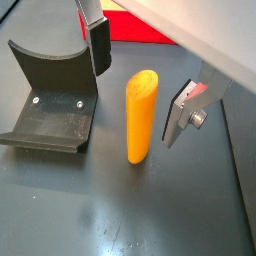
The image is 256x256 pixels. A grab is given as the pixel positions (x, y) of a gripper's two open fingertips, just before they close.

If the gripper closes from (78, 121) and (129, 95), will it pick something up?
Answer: No

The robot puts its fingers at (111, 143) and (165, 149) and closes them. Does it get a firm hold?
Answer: No

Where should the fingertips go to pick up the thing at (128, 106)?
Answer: [[116, 109], [164, 114]]

